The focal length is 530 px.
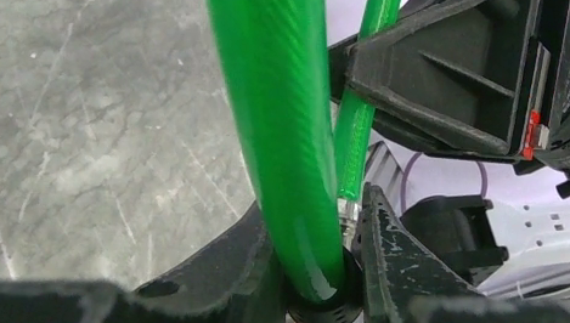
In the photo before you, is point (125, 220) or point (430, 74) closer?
point (430, 74)

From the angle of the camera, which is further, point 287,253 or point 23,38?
point 23,38

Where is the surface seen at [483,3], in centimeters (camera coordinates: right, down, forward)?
(8.0, -6.4, 19.9)

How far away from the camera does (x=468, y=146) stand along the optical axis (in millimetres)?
202

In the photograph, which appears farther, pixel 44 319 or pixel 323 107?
pixel 323 107

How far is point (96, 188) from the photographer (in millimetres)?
340

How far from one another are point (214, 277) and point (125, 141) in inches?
12.11

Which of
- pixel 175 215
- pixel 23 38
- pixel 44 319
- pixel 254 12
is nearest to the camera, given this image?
pixel 44 319

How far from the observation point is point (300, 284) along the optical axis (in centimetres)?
10.1

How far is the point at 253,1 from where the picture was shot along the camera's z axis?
0.061 metres

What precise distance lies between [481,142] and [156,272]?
23.5 cm

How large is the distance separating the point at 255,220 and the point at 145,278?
25.2 centimetres

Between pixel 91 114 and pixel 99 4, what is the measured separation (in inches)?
3.99

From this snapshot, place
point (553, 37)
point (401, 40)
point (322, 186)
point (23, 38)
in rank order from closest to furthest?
point (322, 186)
point (401, 40)
point (553, 37)
point (23, 38)

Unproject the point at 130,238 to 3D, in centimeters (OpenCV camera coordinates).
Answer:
(-9.4, 4.8, 34.6)

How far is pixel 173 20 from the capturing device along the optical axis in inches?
18.75

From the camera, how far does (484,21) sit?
0.205 metres

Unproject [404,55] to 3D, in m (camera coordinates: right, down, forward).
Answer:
(0.042, -0.038, 0.180)

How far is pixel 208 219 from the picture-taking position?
1.339 feet

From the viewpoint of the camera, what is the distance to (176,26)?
1.566 feet

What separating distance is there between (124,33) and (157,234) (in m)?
0.163

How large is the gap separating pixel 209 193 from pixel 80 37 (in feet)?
0.477

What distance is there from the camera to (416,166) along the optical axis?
2.495 feet
